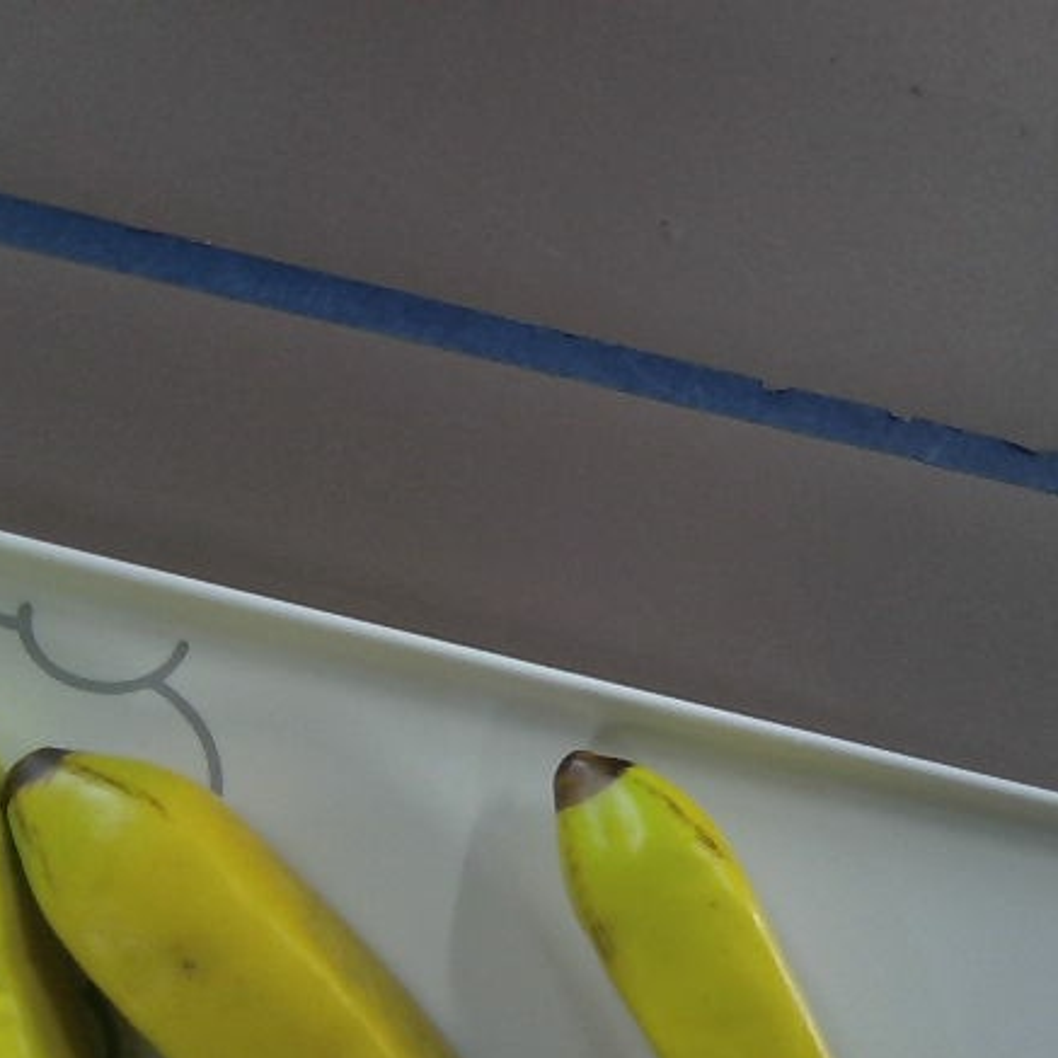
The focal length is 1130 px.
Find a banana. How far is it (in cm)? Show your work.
Location: (664, 901)
Edges: (627, 1005), (770, 933)
Size in the image = √((770 - 627)² + (1005 - 933)²) = 160 px
Physical size ≈ 2.9 cm
Distance = focal length · physical size / size in the image = 1130 · 2.9 / 160 = 20.5 cm
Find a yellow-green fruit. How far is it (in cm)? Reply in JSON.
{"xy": [223, 957], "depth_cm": 18.1}
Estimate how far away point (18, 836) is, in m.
0.19
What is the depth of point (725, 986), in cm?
20.0
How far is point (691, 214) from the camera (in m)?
0.25
